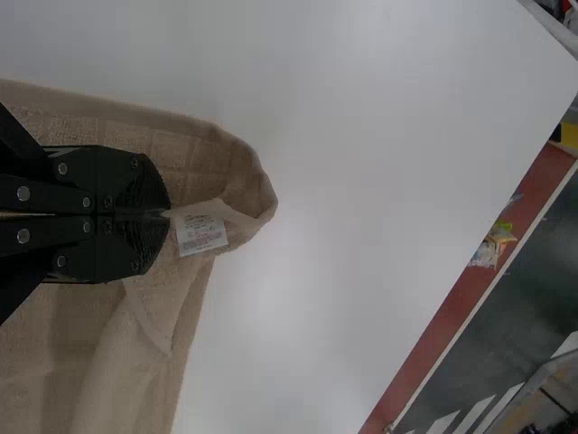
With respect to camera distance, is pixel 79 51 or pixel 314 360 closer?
pixel 79 51

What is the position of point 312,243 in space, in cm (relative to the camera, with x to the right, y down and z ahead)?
(2.5, 3.1, 36.8)

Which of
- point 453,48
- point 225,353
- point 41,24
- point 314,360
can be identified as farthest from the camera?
point 314,360

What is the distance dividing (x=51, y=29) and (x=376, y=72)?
23.0 centimetres

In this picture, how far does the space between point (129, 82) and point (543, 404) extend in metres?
9.317

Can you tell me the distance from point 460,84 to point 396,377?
298.5cm

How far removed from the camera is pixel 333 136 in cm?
31.1

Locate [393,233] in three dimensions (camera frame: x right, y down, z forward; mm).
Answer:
(125, 24, 424)

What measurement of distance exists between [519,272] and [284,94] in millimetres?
3432

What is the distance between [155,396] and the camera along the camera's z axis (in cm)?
35.4

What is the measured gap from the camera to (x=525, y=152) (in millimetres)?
471

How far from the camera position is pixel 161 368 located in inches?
13.43

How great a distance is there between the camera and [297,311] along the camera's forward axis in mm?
413

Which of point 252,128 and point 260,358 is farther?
point 260,358

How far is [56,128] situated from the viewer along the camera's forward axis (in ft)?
0.714

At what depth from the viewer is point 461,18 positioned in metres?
0.311

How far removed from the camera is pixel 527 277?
3158mm

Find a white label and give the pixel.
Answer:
(201, 235)
